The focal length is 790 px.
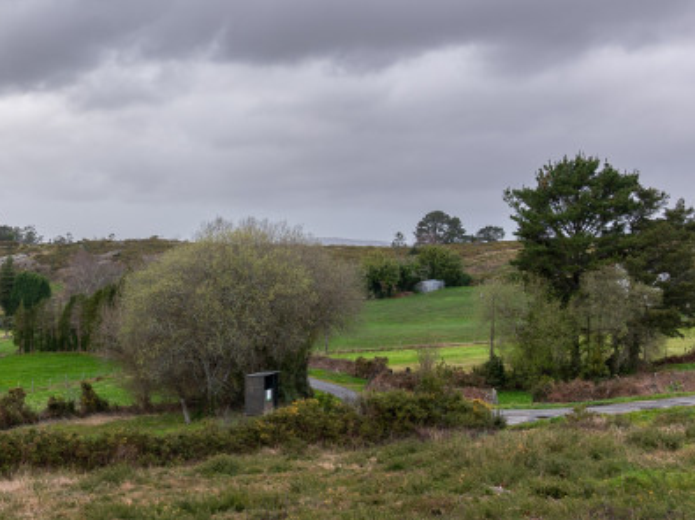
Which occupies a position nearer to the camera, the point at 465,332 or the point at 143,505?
the point at 143,505

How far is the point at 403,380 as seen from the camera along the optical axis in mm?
44878

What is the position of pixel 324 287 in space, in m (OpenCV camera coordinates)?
(-1.57, 1.73, 49.18)

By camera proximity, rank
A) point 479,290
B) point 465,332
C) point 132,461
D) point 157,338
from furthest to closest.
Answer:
point 465,332 > point 479,290 > point 157,338 > point 132,461

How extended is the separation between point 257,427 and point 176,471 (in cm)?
450

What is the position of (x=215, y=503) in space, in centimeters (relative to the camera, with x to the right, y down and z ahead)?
(-259, 481, 1515)

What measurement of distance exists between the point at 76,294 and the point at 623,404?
51.9 m

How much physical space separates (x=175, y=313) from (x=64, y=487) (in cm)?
1947

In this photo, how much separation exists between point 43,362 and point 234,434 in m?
45.0

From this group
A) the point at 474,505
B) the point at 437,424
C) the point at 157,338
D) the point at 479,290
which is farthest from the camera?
the point at 479,290

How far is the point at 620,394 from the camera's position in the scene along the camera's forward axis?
135 feet

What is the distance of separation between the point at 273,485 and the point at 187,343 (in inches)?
819

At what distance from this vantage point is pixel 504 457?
18.8 metres

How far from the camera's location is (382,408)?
26.2 meters

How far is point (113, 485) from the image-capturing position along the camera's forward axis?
18669 mm

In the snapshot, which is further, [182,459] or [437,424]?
[437,424]

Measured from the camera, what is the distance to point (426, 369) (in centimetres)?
4674

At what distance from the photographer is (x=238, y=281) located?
38.7 metres

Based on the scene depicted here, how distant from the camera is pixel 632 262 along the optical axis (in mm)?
50701

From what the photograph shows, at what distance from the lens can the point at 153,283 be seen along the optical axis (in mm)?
38624

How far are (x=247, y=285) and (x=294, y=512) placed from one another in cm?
2471

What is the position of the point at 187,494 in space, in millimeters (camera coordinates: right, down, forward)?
(-3441, 5077, 16500)

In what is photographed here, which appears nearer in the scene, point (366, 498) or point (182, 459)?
point (366, 498)
